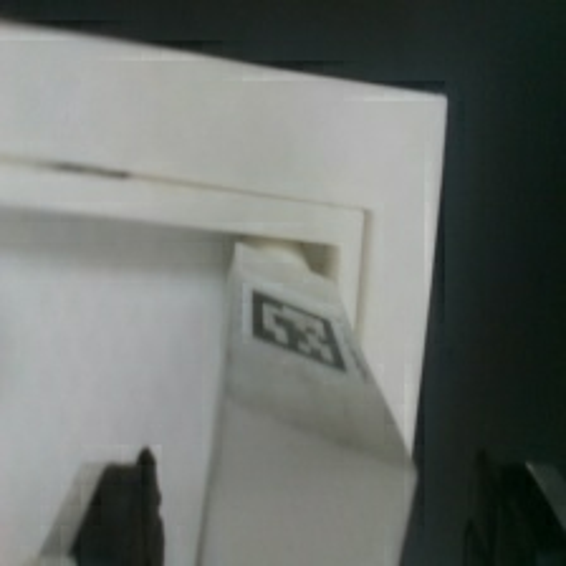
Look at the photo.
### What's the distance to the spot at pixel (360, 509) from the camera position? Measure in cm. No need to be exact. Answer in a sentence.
The spot at pixel (360, 509) appears at a camera distance of 6 centimeters.

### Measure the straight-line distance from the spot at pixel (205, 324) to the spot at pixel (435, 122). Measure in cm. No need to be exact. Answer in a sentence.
The direct distance between the spot at pixel (205, 324) and the spot at pixel (435, 122) works out to 9 centimeters.

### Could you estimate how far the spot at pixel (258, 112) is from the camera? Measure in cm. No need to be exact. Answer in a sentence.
From where the picture was taken, the spot at pixel (258, 112) is about 11 centimeters away.

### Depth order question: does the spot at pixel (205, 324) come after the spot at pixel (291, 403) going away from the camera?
Yes

